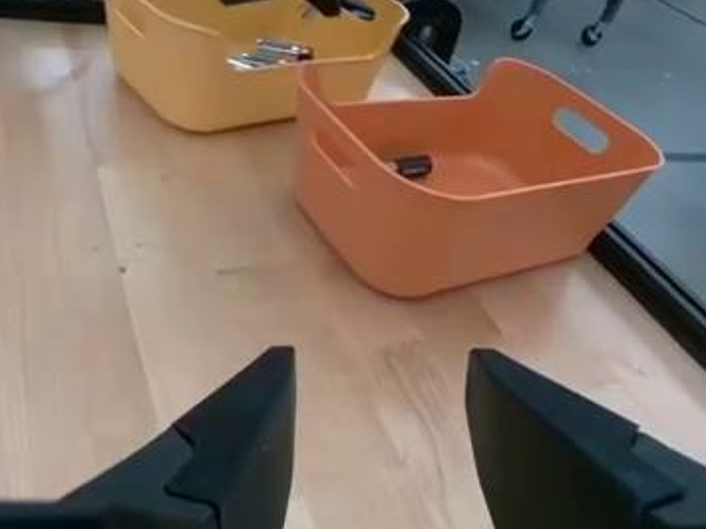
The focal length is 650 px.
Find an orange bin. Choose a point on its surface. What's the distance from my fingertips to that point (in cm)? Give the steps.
Where the fingertips would meet: pixel (387, 367), depth: about 10.9 cm
Orange bin: pixel (482, 174), depth: about 47.3 cm
Forward = object depth - fingertip depth = 47.3 - 10.9 = 36.4 cm
Right of the fingertips: about 10.4 cm
Down from the fingertips: about -7.9 cm
Straight-line distance = sqrt(forward^2 + right^2 + down^2) = sqrt(36.4^2 + 10.4^2 + (-7.9)^2) = 38.7 cm
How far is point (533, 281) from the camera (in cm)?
39.2
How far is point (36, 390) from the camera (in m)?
0.257
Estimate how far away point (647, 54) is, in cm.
391.2
